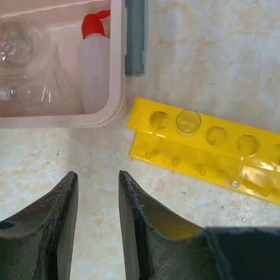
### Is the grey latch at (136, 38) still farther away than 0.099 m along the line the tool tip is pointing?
Yes

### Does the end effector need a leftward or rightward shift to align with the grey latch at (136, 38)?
Right

